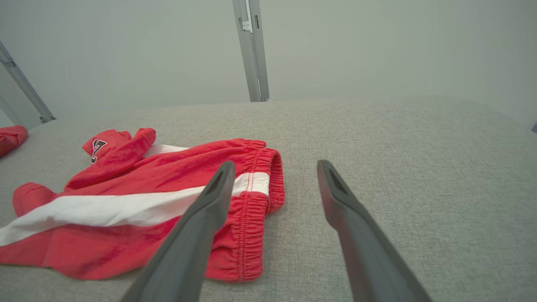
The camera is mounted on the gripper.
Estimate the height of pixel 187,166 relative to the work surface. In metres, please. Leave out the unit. 0.054
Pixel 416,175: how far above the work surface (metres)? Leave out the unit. 0.000
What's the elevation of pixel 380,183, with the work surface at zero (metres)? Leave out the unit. 0.000
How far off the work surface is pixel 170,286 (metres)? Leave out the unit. 0.114
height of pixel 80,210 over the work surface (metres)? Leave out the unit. 0.047
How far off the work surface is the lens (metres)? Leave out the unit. 0.172
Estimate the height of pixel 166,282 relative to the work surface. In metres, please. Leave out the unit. 0.114
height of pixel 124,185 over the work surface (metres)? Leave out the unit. 0.048
